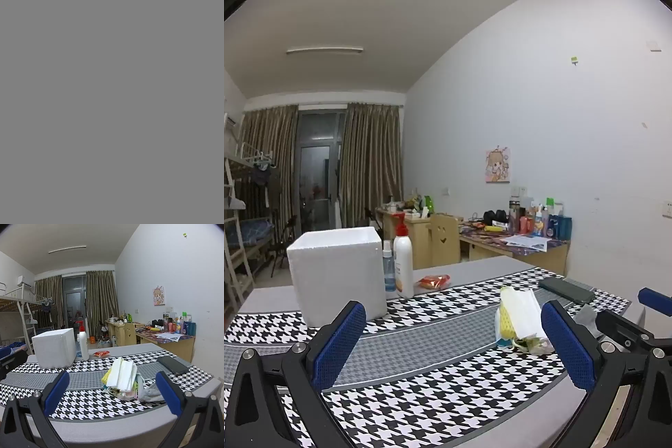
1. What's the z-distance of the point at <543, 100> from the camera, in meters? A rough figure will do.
1.28 meters
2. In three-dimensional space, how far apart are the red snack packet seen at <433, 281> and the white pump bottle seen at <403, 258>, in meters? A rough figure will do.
0.12 meters
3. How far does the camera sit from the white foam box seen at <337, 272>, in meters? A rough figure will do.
0.33 meters
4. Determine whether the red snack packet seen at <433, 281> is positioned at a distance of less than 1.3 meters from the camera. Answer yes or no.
yes
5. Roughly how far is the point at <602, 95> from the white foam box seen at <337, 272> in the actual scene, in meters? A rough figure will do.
1.57 meters
